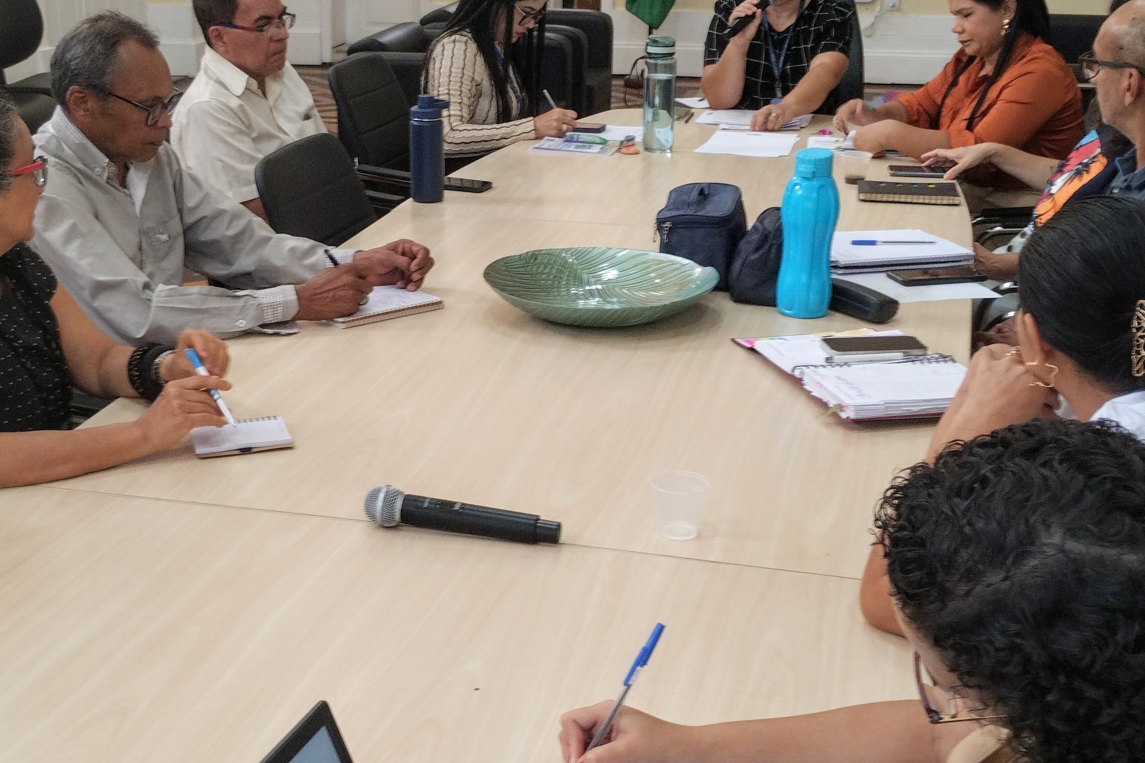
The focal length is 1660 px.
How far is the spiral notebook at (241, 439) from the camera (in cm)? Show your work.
Edges: (192, 443), (288, 431)
Physical size ≈ 13.1 cm
Size in the image = √((288 − 192)² + (443 − 431)²) = 97 px
Distance from the camera = focal length × physical size / size in the image = 1660 × 13.1 / 97 = 224.2 cm
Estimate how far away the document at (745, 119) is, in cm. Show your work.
Edges: (694, 117), (809, 123)
Physical size ≈ 32.4 cm
Size in the image = √((809 − 694)² + (123 − 117)²) = 115 px
Distance from the camera = focal length × physical size / size in the image = 1660 × 32.4 / 115 = 467.7 cm
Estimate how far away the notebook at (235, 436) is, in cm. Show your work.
Edges: (192, 443), (288, 431)
Physical size ≈ 13.2 cm
Size in the image = √((288 − 192)² + (443 − 431)²) = 97 px
Distance from the camera = focal length × physical size / size in the image = 1660 × 13.2 / 97 = 225.9 cm
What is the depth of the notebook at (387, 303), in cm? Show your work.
Edges: (331, 324), (443, 300)
Physical size ≈ 19.6 cm
Size in the image = √((443 − 331)² + (324 − 300)²) = 115 px
Distance from the camera = focal length × physical size / size in the image = 1660 × 19.6 / 115 = 282.9 cm
